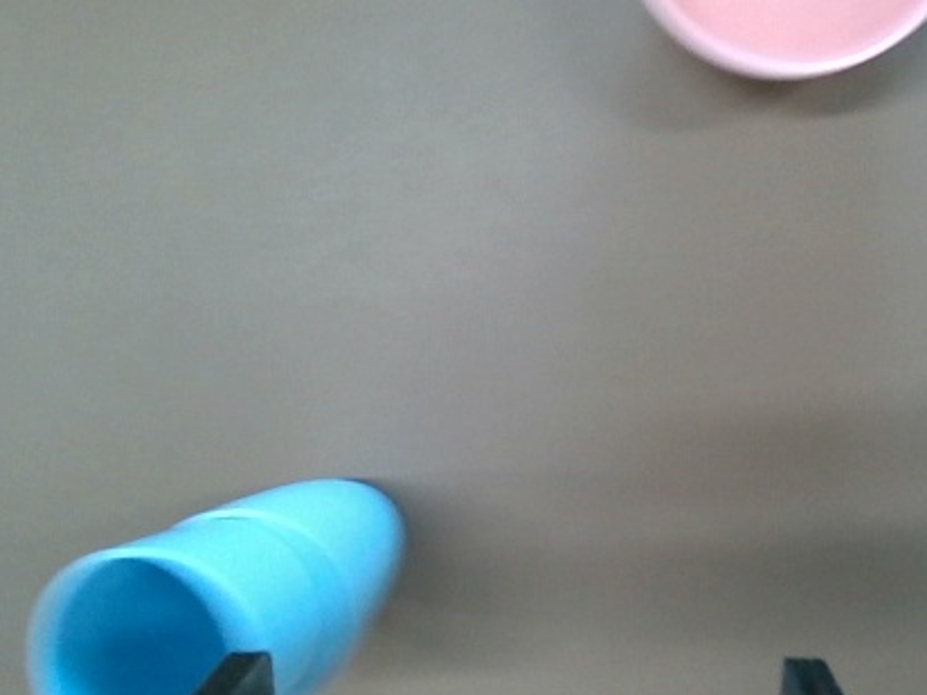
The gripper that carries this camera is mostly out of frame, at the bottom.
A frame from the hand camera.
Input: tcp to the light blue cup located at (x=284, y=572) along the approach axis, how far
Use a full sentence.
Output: The remaining forward travel before the fingers are even with the light blue cup located at (x=284, y=572) is 0.137m.
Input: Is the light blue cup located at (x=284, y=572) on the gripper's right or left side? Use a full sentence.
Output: With the gripper as reference, the light blue cup located at (x=284, y=572) sits to the left.
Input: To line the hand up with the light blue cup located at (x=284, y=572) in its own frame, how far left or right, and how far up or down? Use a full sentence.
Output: The sideways and vertical offset from the gripper's axis to the light blue cup located at (x=284, y=572) is 0.095m to the left and 0.029m down.
